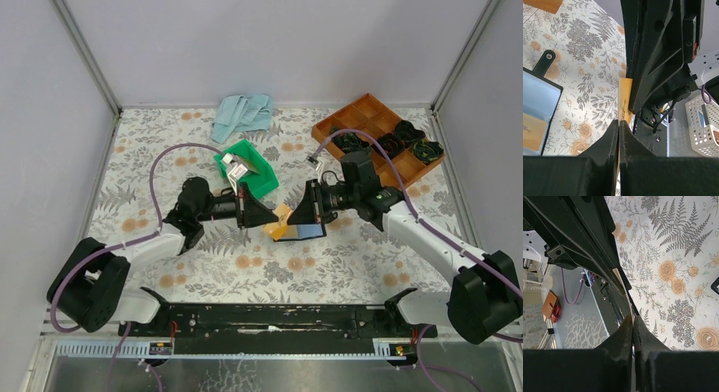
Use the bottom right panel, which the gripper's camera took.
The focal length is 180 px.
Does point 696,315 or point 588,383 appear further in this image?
point 696,315

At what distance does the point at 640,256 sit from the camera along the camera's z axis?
40.1cm

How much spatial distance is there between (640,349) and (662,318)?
279mm

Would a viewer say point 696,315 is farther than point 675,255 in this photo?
No

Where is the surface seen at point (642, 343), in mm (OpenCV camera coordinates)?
(10, 24, 84)

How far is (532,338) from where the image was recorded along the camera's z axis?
217.2cm

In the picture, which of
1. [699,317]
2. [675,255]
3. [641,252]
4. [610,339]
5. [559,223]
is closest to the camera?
[610,339]

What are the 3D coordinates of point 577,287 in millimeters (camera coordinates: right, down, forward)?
(-153, -24, 648)

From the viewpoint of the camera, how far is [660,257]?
0.35 m

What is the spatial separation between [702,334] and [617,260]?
21.2cm

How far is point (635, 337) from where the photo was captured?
3.69 inches

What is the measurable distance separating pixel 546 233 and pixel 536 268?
106.6 cm

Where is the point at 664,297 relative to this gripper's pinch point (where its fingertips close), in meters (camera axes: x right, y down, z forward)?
(0.075, -0.013, 0.195)

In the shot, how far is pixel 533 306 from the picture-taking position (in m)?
2.48

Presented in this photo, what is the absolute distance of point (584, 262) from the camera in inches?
7.27

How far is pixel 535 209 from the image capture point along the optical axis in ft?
0.43

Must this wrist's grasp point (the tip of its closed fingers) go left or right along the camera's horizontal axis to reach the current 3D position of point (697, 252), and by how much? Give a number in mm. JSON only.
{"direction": "right", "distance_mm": 119}

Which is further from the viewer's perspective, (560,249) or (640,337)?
(560,249)

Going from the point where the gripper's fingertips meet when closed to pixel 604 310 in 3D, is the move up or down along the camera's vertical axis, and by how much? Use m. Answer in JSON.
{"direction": "down", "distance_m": 0.027}

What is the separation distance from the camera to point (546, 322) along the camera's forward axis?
929mm

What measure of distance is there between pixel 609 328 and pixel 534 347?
197.0 centimetres

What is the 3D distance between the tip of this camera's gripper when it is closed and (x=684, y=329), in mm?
191

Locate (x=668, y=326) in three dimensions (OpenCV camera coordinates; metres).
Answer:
(0.091, 0.063, 0.333)

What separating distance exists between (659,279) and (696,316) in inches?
4.21

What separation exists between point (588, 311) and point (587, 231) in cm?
45.7

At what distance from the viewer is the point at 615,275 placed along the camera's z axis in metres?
0.15

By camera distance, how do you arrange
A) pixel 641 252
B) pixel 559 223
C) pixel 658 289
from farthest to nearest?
pixel 641 252, pixel 658 289, pixel 559 223
